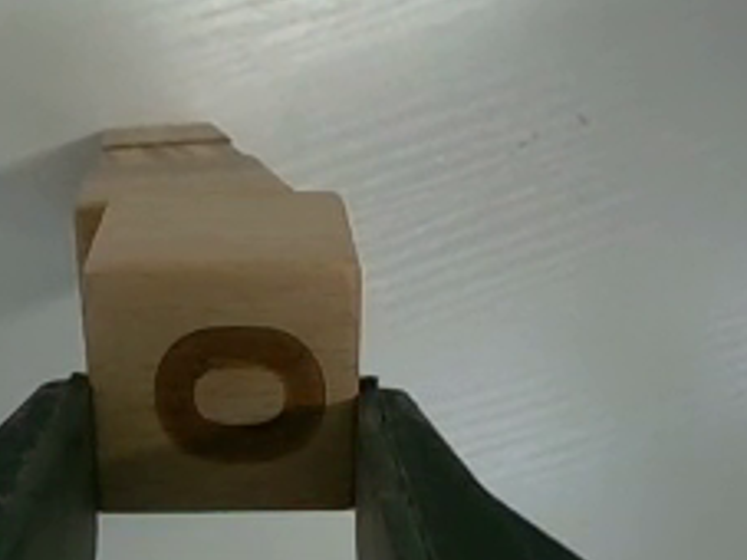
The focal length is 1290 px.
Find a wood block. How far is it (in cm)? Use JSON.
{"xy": [218, 294], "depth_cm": 13.9}
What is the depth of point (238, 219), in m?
0.148
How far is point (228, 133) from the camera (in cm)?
34.7
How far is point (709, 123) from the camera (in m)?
0.364
